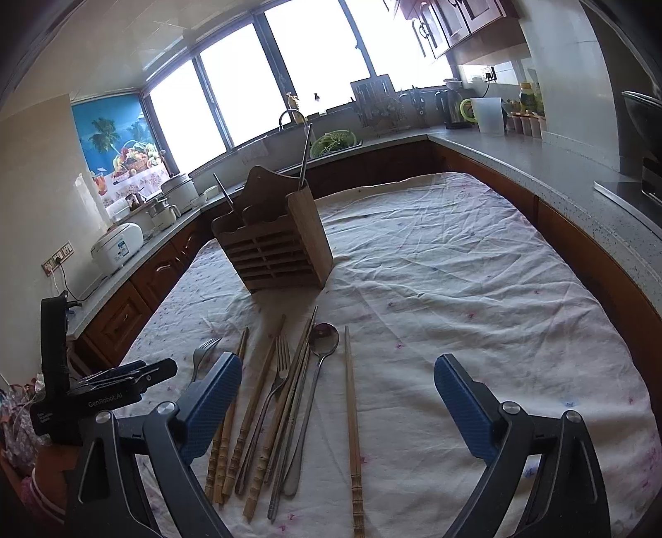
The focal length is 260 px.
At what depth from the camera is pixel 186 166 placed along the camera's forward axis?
1.971m

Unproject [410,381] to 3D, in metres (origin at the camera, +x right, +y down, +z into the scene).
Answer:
(0.064, 0.085, 0.203)

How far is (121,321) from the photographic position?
32.30 inches

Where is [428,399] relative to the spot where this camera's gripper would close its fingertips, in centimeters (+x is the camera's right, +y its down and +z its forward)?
(7.3, 5.8, 5.3)

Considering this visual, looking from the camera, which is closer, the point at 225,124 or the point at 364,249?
the point at 364,249

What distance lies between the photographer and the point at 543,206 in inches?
13.14

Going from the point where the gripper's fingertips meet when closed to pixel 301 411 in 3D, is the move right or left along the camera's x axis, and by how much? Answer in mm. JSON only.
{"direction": "left", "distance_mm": 33}

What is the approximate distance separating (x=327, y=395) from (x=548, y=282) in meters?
0.272

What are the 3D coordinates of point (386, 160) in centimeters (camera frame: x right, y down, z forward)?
(25.6, -63.1, 117.7)

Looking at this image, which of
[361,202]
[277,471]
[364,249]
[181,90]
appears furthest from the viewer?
[181,90]

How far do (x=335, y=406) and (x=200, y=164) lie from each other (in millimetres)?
2497

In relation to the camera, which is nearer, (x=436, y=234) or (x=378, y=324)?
(x=378, y=324)

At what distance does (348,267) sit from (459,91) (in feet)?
6.087

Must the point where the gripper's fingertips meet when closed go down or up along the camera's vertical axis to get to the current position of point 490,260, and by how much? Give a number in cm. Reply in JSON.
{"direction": "up", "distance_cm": 6.7}

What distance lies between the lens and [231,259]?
381 mm

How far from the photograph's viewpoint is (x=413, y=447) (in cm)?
15.5

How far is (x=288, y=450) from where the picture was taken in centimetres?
18.3

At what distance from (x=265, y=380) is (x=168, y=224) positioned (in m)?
1.619

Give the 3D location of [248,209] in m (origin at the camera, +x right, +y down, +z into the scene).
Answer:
(-0.121, -0.103, 0.327)

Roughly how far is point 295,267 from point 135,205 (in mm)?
1897

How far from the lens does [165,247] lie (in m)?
1.151

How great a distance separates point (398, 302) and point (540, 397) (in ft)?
0.616

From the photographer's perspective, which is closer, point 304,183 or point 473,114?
point 304,183

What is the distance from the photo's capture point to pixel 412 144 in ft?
3.619

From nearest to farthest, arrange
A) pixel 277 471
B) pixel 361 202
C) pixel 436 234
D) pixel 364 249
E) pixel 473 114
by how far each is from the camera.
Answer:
pixel 277 471 → pixel 436 234 → pixel 364 249 → pixel 361 202 → pixel 473 114

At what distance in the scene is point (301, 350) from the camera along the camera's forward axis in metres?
0.276

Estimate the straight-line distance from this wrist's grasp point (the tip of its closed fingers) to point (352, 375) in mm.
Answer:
113
